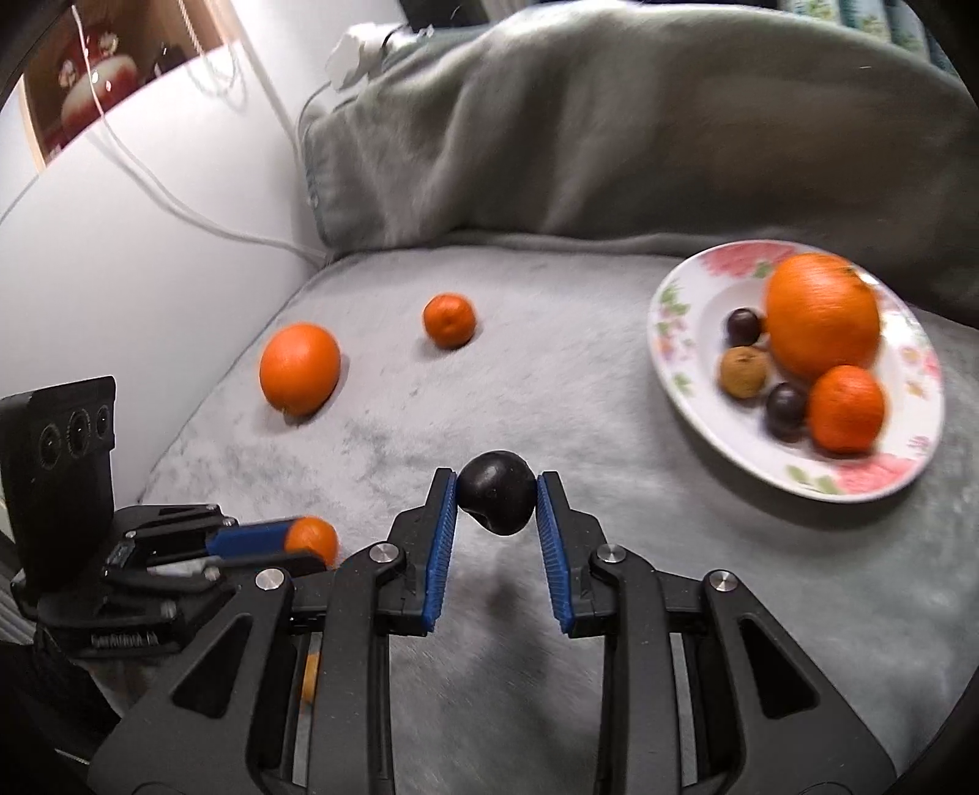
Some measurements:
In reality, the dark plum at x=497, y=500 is 2.7 centimetres wide.
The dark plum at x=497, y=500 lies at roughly 11.1 centimetres from the camera.
